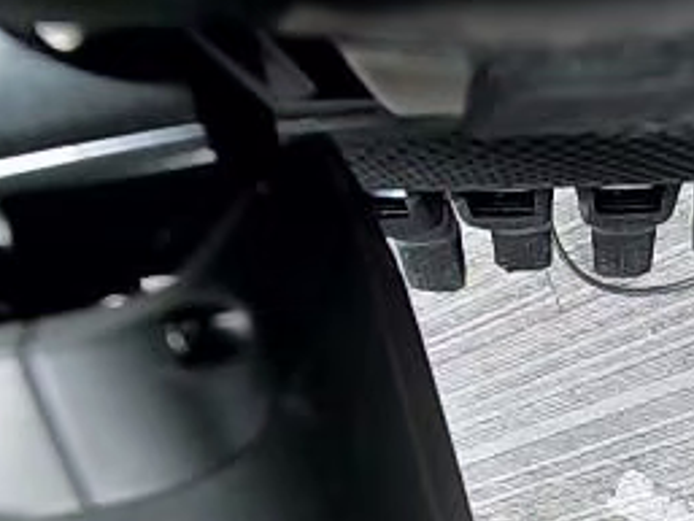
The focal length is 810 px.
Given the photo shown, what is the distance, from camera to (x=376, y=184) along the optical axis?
0.325 ft

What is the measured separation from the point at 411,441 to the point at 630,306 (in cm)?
62.6

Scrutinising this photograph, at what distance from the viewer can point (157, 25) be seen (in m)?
0.062

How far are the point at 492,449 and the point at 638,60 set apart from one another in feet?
2.285

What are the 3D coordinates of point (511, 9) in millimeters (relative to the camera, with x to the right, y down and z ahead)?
(11, -16, 56)

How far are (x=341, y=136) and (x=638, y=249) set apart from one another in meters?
0.071

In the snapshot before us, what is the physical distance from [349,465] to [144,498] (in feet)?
0.047

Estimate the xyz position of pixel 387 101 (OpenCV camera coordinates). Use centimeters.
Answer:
(0.4, -1.3, 7.4)

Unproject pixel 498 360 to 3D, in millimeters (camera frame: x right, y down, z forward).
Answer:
(130, 86, 719)

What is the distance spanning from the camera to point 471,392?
734 millimetres

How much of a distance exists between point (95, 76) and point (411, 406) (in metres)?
0.033

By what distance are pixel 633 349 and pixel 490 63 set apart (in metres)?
0.637

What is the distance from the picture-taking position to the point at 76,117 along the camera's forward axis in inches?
2.57

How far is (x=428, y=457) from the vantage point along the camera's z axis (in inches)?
2.86

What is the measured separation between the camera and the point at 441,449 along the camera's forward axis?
0.254 ft

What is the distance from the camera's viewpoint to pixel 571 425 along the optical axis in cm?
68.2

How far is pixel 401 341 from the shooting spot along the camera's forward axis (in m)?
0.073

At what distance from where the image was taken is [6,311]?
66 mm
